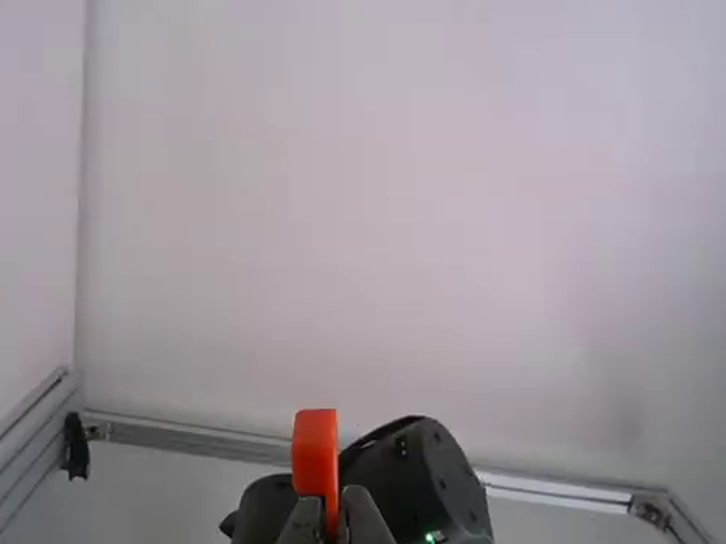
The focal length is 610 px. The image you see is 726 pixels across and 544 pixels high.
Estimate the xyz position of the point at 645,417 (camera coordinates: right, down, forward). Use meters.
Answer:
(0.451, 0.232, 0.977)

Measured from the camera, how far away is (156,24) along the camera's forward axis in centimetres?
82.3

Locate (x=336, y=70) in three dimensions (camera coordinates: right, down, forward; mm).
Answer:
(-37, -275, 844)

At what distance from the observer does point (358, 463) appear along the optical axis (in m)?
0.264

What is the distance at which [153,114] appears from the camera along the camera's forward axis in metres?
0.849

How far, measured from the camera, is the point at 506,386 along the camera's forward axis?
0.959 metres

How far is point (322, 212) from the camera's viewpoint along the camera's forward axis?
885 mm

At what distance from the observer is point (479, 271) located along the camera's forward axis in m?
0.914

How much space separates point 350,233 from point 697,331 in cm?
55.2

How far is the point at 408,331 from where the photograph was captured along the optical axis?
93.2cm

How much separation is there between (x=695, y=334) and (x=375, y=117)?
58.9cm

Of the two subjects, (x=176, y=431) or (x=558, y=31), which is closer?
(x=558, y=31)

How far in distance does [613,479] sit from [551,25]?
0.712 m

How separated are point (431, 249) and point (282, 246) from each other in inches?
8.65

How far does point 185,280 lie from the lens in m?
0.901

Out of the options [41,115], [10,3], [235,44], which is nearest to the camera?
[10,3]

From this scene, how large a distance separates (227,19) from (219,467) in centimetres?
65.8

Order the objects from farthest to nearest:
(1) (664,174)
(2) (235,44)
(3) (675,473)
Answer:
(3) (675,473)
(1) (664,174)
(2) (235,44)

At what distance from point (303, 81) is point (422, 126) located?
175 mm

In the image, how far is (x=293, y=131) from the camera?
2.819ft

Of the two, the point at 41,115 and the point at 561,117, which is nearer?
the point at 41,115

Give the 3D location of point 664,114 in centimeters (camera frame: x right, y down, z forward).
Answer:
(41.9, -21.9, 87.6)

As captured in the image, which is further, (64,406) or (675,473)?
(675,473)
